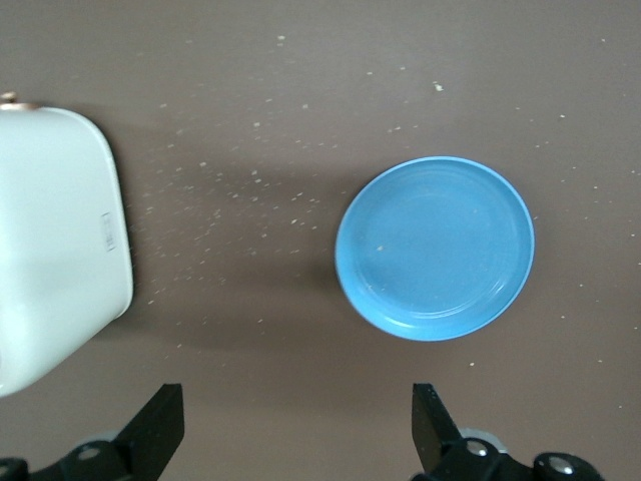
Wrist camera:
Prompt: Grasp planning: width of the blue plate (centimeters)? A rough figure will do.
Response: 20 cm

Prompt: What's the camera depth reading for the blue plate (centimeters)? A rough figure will do.
Response: 41 cm

